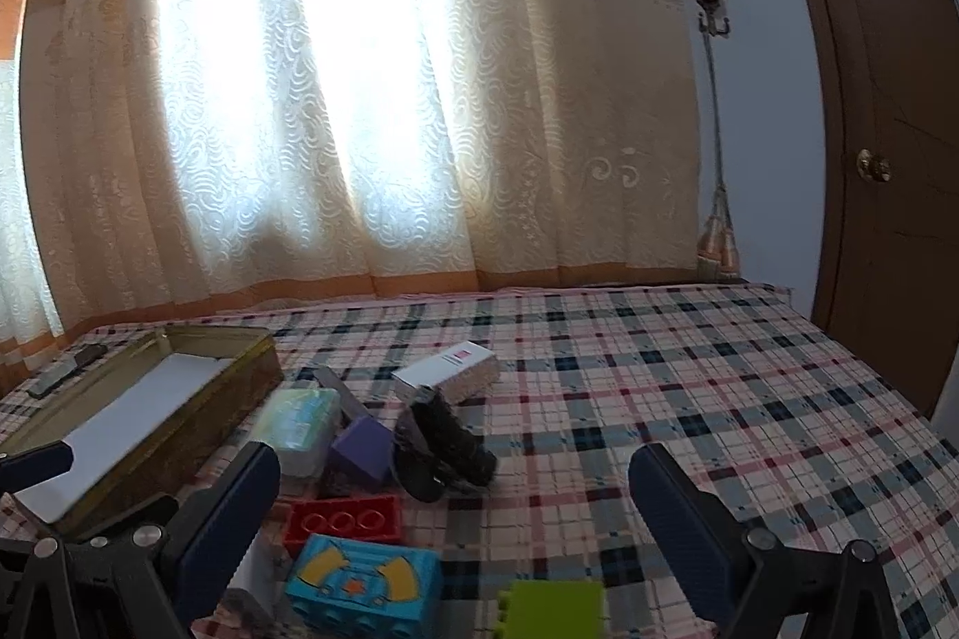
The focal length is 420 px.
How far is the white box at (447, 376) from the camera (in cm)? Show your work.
True span ≈ 8.7 cm
Edge pixels: (396, 396), (497, 358)
Apparent span = √((497 - 396)² + (396 - 358)²) = 108 px
Depth = focal length × true span / apparent span = 420 × 8.7 / 108 = 33.8 cm
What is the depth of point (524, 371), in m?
0.369
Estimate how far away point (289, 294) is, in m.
0.603
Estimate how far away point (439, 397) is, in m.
0.234
